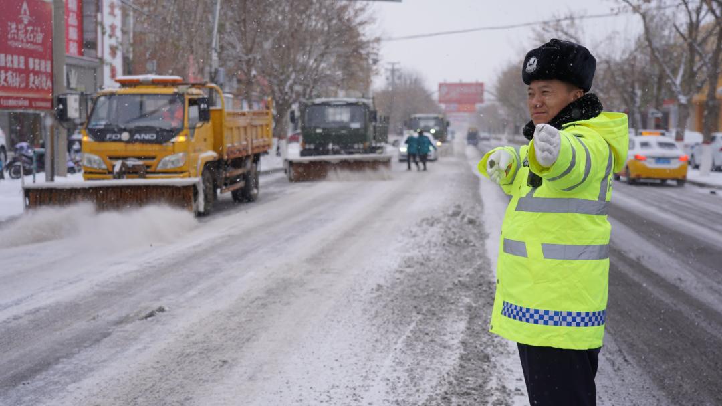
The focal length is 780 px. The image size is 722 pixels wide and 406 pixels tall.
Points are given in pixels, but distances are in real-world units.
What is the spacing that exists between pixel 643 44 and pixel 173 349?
4147cm

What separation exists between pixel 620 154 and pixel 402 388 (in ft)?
8.20

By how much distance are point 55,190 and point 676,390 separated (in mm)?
9982

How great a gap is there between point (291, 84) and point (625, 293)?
28516 mm

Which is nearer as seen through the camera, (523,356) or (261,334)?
(523,356)

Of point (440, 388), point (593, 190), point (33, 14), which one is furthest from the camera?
point (33, 14)

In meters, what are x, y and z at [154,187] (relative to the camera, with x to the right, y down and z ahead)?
(-3.28, -0.24, 12.38)

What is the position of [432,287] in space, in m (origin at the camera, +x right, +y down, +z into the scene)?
(0.70, 0.83, 7.62)

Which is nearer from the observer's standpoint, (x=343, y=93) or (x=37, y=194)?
(x=37, y=194)

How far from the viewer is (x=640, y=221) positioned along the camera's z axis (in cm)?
1380

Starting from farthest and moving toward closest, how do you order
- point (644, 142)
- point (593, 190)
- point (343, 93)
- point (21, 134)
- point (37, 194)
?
point (343, 93)
point (21, 134)
point (644, 142)
point (37, 194)
point (593, 190)

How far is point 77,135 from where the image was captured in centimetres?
2786

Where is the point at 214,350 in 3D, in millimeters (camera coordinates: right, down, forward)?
(-1037, 1044, 5520)

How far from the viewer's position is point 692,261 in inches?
380

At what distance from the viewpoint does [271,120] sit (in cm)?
1953

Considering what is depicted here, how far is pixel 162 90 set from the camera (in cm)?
1391

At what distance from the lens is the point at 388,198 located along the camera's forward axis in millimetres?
17516

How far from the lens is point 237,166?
16.4 m

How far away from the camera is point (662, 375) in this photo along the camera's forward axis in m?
5.03

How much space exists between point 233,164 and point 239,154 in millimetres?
242

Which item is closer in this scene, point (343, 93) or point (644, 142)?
point (644, 142)

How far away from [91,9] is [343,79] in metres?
12.1

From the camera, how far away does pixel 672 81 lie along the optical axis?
107ft
